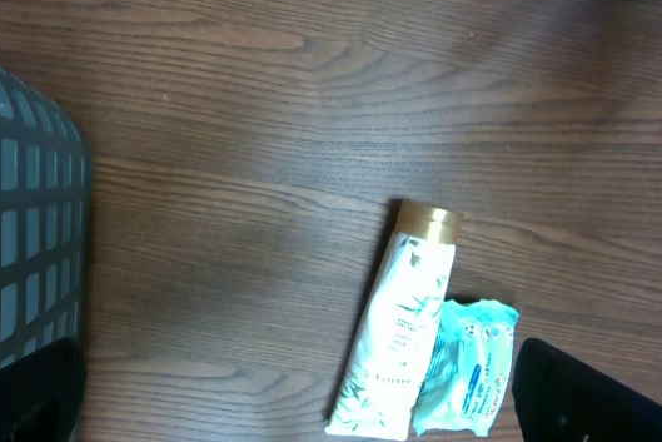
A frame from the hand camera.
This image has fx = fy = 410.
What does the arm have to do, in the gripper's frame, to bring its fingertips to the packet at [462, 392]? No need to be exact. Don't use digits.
five inches to the right, eight inches down, six inches forward
